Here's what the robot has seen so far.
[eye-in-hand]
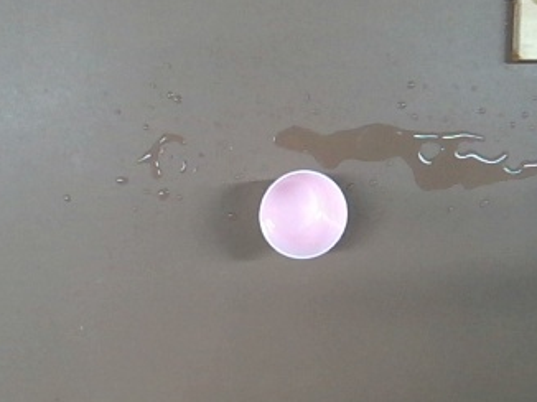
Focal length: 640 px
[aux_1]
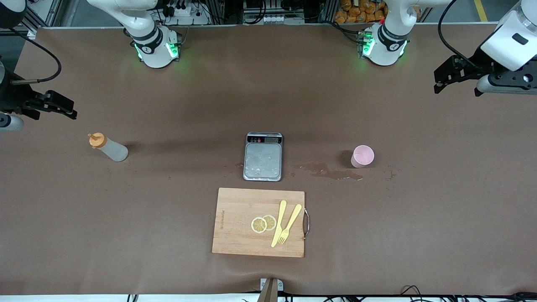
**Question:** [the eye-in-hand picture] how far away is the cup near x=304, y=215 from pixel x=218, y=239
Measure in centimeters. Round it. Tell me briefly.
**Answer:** Estimated: 9 centimetres.

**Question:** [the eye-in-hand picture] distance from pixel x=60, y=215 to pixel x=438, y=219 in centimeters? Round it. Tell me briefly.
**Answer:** 38 centimetres or so.

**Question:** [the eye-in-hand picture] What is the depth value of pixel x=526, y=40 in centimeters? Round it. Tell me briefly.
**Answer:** Around 63 centimetres.

